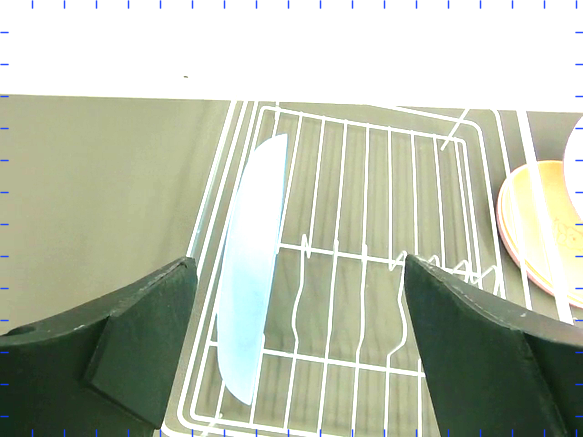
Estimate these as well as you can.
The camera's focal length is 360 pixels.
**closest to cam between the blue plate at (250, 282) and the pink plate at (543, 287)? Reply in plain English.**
Weighing the blue plate at (250, 282) against the pink plate at (543, 287) for camera distance, the nearer is the blue plate.

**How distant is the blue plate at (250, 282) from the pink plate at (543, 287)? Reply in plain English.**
In the real scene, the pink plate at (543, 287) and the blue plate at (250, 282) are separated by 0.358 meters, point to point.

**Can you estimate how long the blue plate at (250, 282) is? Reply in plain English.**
At full length, the blue plate at (250, 282) measures close to 0.163 meters.

